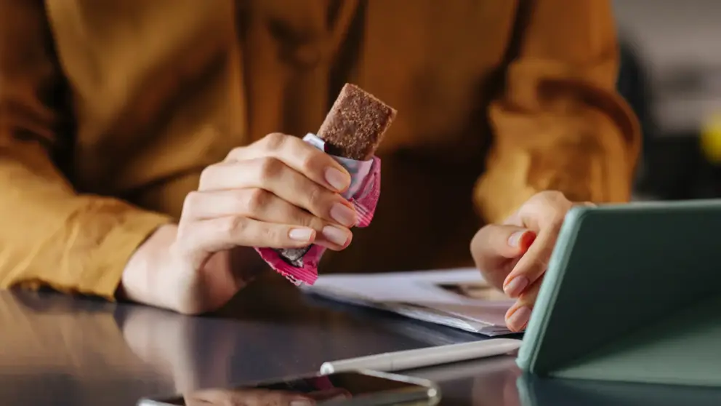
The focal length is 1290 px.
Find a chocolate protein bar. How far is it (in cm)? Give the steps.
Pixel: (350, 136)
Endpoints: (288, 263), (369, 94)
Span in pixels = √((369 − 288)² + (263 − 94)²) = 187 px
Real span ≈ 9.6 cm
Distance = focal length × real span ÷ span in pixels = 1290 × 9.6 ÷ 187 = 66.2 cm
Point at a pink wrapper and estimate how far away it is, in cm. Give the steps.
Pixel: (354, 195)
Endpoints: (287, 278), (376, 157)
Span in pixels = √((376 − 287)² + (278 − 157)²) = 150 px
Real span ≈ 7.9 cm
Distance = focal length × real span ÷ span in pixels = 1290 × 7.9 ÷ 150 = 67.9 cm
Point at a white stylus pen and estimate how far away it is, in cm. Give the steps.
Pixel: (425, 356)
Endpoints: (320, 369), (520, 344)
Span in pixels = √((520 − 320)² + (369 − 344)²) = 202 px
Real span ≈ 9.2 cm
Distance = focal length × real span ÷ span in pixels = 1290 × 9.2 ÷ 202 = 58.8 cm
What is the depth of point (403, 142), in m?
1.00
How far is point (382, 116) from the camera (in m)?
0.66
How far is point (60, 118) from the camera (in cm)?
95.2
